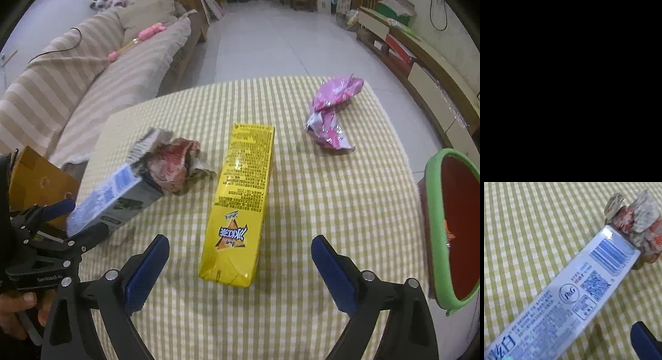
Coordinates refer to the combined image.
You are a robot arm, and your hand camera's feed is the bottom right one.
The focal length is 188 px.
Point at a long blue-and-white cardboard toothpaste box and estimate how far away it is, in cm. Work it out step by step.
Location: (557, 320)
Edges: (536, 296), (578, 336)
Size in pixels = sqrt((578 - 536)^2 + (336 - 296)^2) = 58 px
Actual size ≈ 3.6 cm
Distance = focal length * actual size / size in pixels = 188 * 3.6 / 58 = 11.7 cm
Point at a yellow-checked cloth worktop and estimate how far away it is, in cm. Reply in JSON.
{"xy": [508, 226], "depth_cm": 19.9}
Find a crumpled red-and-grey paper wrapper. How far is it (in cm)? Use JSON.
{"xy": [641, 228], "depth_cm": 12.6}
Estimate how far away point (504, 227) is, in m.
0.199
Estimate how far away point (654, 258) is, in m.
0.156
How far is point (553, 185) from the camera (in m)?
0.229
